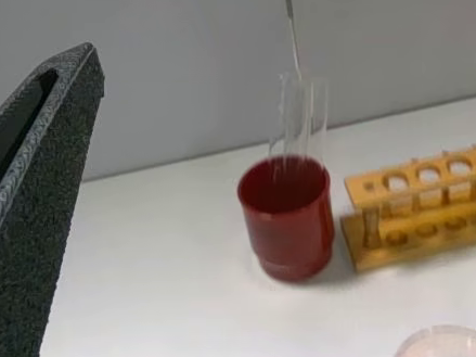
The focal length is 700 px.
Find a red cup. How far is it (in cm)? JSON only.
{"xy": [281, 190], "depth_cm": 64.1}
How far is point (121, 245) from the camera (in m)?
0.690
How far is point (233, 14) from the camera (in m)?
0.709
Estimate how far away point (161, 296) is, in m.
0.633
